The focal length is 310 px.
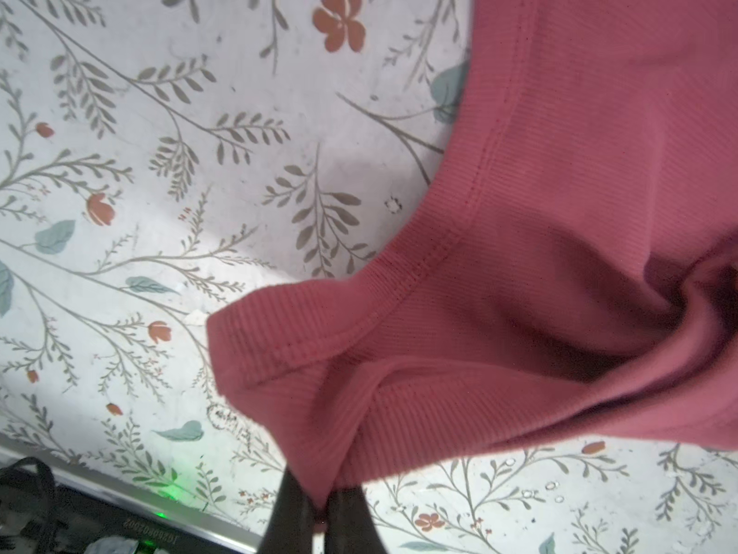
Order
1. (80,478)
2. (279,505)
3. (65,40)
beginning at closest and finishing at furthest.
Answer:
(279,505)
(65,40)
(80,478)

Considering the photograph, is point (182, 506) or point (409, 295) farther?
point (182, 506)

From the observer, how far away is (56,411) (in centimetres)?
14.6

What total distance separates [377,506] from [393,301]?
0.13 meters

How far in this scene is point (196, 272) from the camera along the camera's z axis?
0.13m

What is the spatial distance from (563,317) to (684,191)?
5.7 cm

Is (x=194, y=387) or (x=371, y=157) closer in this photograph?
(x=371, y=157)

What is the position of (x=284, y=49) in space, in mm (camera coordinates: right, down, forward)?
(-30, -74, 104)

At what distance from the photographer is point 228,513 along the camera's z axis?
189 mm

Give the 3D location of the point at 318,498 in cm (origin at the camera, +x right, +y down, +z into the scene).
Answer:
(-1.1, 4.5, 6.7)

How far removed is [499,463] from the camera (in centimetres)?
17.9

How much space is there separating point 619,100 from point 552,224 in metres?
0.04

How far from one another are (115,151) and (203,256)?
50 millimetres

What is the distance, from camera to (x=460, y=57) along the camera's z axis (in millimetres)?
111

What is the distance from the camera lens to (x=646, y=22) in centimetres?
11.2

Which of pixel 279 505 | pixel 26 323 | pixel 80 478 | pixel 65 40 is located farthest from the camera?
pixel 80 478

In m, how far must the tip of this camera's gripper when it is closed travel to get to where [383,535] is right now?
0.14

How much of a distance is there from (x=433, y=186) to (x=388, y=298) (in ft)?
0.15

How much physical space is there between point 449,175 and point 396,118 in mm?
28

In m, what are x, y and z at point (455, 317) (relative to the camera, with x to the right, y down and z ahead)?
(0.035, 0.016, 0.139)

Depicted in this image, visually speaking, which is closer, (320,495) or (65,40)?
(320,495)

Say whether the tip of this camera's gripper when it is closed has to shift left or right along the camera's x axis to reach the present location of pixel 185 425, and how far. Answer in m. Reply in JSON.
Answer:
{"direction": "left", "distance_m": 0.084}

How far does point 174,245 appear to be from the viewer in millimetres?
123

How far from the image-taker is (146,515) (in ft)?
0.54

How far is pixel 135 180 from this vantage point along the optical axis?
112 mm

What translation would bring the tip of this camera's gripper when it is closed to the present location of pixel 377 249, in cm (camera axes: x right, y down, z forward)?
(1.8, -6.1, 3.9)

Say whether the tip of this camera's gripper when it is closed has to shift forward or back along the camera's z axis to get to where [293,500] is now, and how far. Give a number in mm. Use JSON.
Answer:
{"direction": "back", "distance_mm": 29}
